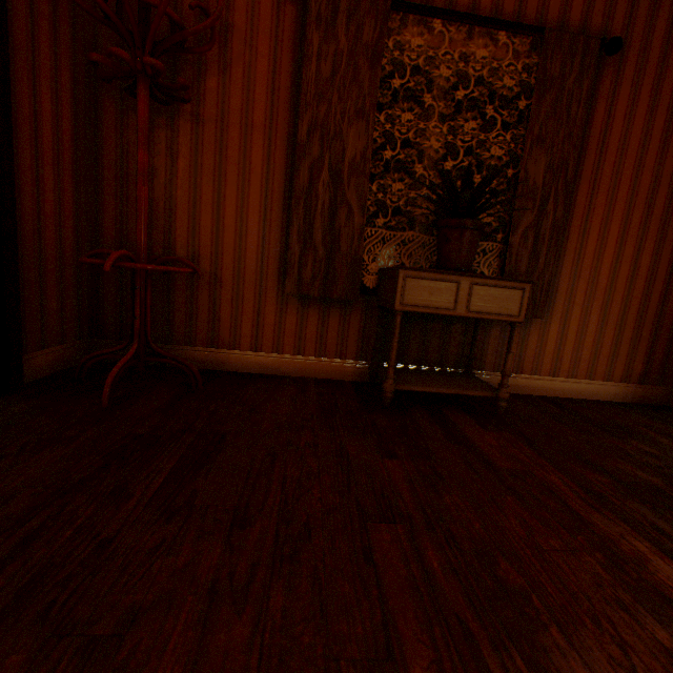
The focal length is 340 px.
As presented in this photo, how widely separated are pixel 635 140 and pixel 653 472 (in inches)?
94.0

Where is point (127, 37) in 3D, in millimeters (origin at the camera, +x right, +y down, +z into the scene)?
(-1061, -1521, 1711)

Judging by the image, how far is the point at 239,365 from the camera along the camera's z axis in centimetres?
254

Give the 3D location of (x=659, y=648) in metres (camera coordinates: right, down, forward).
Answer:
(0.74, 0.71, 0.77)

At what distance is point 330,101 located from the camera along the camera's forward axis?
218cm

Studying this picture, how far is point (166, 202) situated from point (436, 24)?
7.18 feet

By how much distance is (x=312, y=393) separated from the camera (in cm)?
223

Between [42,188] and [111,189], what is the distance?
44 centimetres

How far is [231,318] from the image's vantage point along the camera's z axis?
2.48 metres

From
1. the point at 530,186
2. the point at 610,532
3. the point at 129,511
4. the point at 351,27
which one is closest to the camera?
the point at 129,511

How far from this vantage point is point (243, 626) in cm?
72

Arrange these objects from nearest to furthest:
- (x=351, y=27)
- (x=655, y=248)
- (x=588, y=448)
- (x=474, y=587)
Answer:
(x=474, y=587)
(x=588, y=448)
(x=351, y=27)
(x=655, y=248)

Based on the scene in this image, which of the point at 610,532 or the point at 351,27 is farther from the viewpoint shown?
the point at 351,27

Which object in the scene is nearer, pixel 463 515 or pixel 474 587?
pixel 474 587

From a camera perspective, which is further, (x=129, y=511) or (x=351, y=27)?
(x=351, y=27)

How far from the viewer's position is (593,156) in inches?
98.1

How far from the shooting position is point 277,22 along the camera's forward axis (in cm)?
219

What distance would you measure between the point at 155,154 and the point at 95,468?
203 cm

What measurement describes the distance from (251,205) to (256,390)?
1.29 m

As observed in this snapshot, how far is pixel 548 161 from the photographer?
2.36 metres

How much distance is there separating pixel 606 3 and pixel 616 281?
193 cm

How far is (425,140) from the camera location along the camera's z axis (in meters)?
2.45

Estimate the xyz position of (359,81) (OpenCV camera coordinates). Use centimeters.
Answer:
(15, -164, 216)
